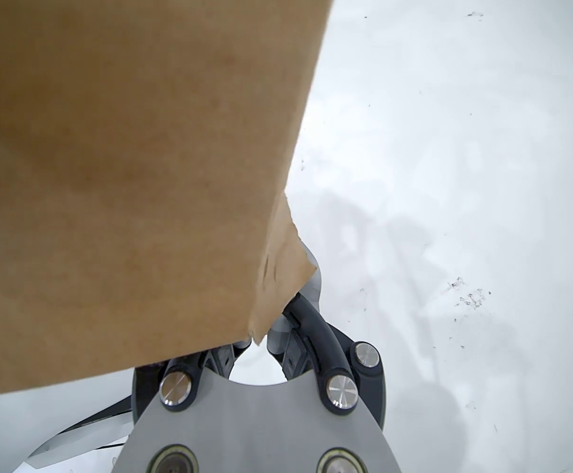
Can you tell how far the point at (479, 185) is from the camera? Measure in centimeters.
around 17.9 cm

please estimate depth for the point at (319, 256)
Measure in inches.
around 9.0 in

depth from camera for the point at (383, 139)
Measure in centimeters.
around 22.2 cm

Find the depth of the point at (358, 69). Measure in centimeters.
around 25.0 cm

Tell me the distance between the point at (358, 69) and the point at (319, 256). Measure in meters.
around 0.214 m

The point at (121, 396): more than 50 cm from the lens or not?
no

